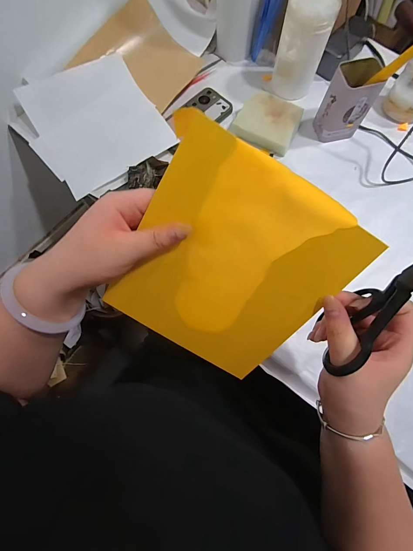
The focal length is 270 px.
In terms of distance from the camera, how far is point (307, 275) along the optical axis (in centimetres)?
24.9

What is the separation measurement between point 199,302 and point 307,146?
428mm

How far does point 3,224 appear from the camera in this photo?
689 millimetres

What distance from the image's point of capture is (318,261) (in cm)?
24.2

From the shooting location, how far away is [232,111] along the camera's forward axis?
561 mm

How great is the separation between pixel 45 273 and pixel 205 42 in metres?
0.617

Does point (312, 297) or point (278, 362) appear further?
point (278, 362)

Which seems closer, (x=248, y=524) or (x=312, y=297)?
(x=312, y=297)

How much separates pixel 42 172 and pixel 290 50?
1.993 ft

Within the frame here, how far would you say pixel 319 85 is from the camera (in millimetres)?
579

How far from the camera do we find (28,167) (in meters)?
0.657

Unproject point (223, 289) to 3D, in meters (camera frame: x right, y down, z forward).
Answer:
(0.017, 0.014, 0.273)

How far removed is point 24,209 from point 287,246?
73.6 cm

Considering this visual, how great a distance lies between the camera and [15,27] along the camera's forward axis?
1.635 feet

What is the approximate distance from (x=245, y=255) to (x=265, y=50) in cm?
60.2

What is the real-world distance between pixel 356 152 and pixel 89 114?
0.545 m

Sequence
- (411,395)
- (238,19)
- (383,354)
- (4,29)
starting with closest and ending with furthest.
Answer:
(383,354), (411,395), (4,29), (238,19)

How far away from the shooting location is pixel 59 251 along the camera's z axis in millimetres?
244

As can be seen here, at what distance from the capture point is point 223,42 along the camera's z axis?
589 mm

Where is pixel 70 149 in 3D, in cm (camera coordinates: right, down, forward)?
(-28.7, -26.7, 58.1)

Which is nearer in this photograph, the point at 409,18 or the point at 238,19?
the point at 238,19

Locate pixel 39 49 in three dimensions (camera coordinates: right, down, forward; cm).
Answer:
(-33.9, -45.9, 55.6)

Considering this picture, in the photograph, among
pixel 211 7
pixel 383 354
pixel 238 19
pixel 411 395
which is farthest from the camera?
pixel 211 7
